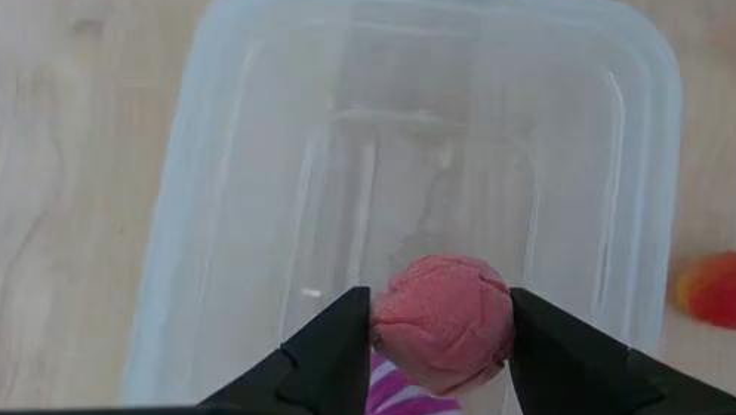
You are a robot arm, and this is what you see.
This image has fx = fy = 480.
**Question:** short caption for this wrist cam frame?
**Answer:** Gripper holding pink ball over clear container

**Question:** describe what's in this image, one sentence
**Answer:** A black two-finger gripper holds a wrinkled pink round object over a clear plastic container on a light wood surface, with a purple and white striped item below it and a red-orange object off to the right.

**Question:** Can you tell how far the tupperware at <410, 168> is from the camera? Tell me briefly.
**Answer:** Seen from the camera, the tupperware at <410, 168> lies at a depth of 0.170 meters.

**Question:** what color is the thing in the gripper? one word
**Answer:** Pink

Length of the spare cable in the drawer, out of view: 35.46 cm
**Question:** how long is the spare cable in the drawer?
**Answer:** The spare cable is 35.46 cm long.

